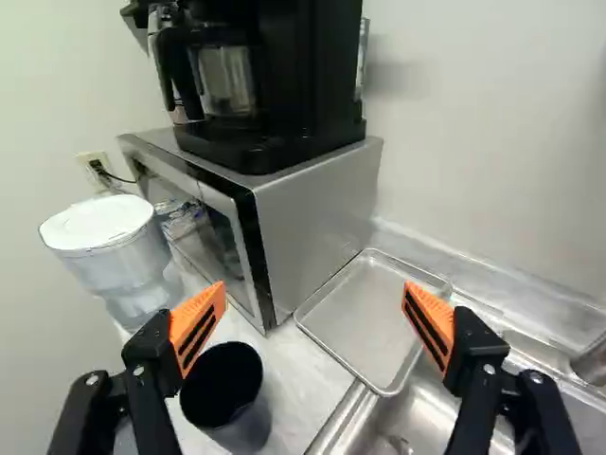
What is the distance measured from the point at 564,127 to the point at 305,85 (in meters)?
0.408

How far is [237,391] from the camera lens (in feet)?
1.096

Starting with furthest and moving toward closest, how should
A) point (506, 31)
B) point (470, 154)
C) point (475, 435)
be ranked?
point (470, 154)
point (506, 31)
point (475, 435)

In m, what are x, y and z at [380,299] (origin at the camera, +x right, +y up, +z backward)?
(0.160, -0.144, -0.522)

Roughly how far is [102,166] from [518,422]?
0.876 m

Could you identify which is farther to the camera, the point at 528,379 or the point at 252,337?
the point at 252,337

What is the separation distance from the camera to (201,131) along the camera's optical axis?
380 millimetres

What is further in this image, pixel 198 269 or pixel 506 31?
pixel 198 269

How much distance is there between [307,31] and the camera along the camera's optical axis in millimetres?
280

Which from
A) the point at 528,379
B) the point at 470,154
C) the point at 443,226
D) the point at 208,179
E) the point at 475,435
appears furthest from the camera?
the point at 443,226

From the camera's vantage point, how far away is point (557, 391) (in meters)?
0.090

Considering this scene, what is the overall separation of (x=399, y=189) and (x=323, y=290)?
31.4 centimetres

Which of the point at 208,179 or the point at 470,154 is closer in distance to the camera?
the point at 208,179

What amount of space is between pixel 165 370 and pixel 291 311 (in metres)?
0.360

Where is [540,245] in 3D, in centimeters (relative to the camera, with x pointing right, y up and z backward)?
(44.1, -1.5, -42.3)

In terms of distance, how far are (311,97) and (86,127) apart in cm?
61.6

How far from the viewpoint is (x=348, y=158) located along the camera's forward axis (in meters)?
0.401

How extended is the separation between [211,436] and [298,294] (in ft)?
0.836

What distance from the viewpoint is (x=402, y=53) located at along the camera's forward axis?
0.430 metres

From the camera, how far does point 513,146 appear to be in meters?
0.387

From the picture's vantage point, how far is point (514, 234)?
1.455 ft

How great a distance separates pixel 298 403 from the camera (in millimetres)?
362

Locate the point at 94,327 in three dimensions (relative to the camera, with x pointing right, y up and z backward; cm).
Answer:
(-72.5, -30.0, -73.2)
